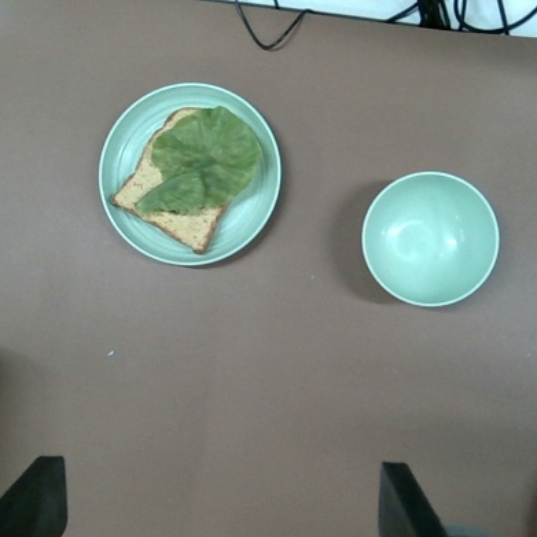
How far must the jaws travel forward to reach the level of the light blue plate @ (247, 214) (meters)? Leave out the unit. 0.43
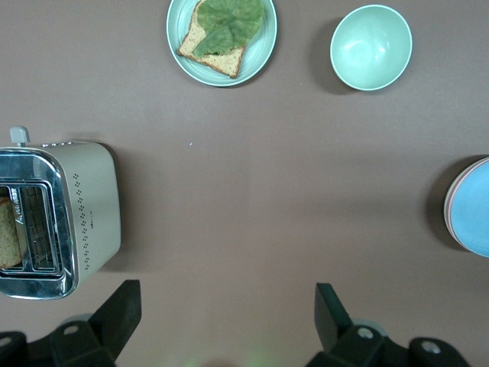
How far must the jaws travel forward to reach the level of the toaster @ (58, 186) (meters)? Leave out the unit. 0.28
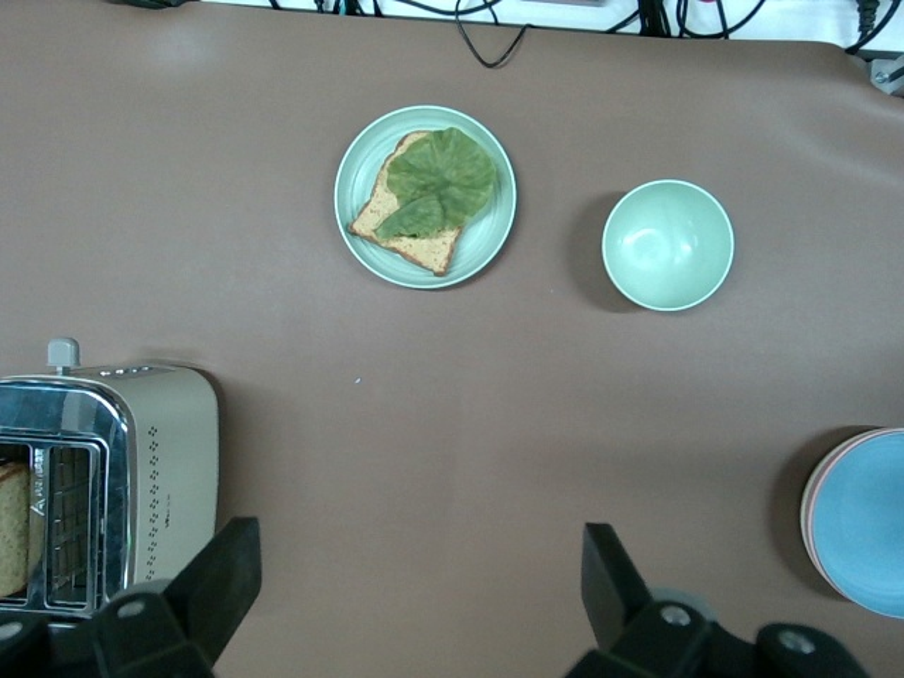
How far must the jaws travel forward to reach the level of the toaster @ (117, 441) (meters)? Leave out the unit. 0.29
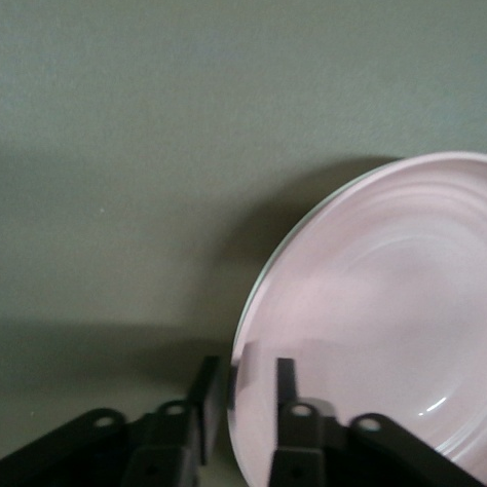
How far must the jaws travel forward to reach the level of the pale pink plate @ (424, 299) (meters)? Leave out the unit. 0.03
